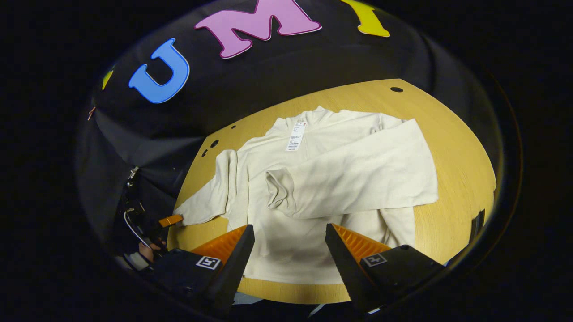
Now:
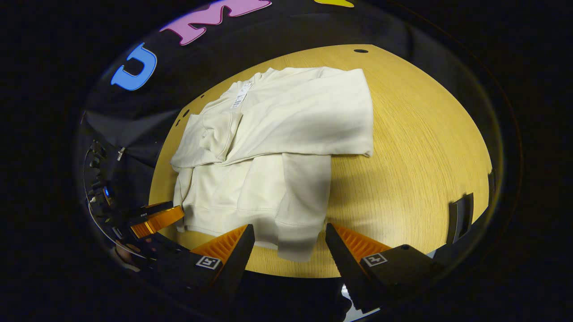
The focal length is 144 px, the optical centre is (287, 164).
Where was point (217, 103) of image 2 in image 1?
[264, 140]
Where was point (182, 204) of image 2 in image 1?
hidden
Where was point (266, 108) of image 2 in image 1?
[342, 158]
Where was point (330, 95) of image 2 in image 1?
[401, 150]
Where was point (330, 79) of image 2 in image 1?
[394, 131]
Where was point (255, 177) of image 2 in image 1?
hidden
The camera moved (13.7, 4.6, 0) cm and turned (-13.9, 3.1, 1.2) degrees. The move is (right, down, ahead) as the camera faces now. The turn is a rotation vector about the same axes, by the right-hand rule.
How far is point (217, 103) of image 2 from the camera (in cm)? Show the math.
Match in image 1: (264, 140)
Lens distortion: too large to triangulate
Depth ≈ 40.2 cm
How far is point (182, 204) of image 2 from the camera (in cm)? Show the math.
Match in image 1: hidden, so can't triangulate
Depth ≈ 26.2 cm
